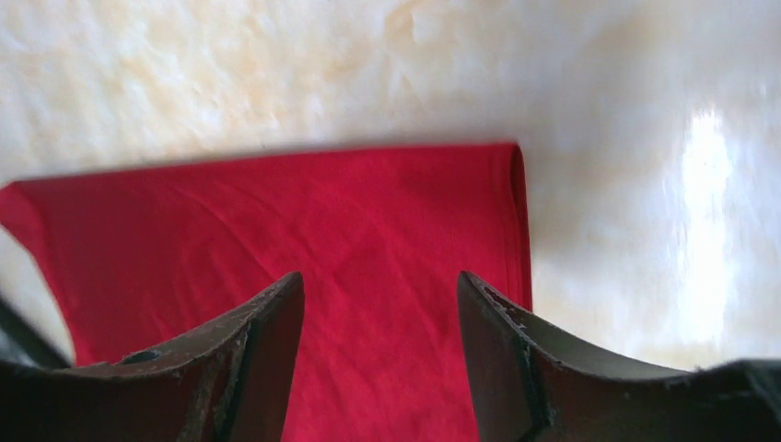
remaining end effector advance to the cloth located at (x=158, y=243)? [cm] roughly 10 cm
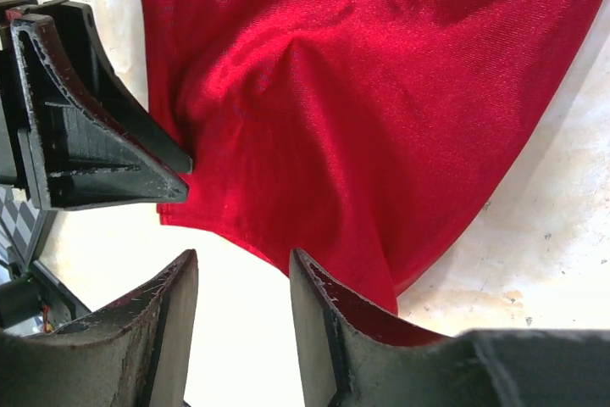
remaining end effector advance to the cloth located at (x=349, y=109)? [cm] roughly 8 cm
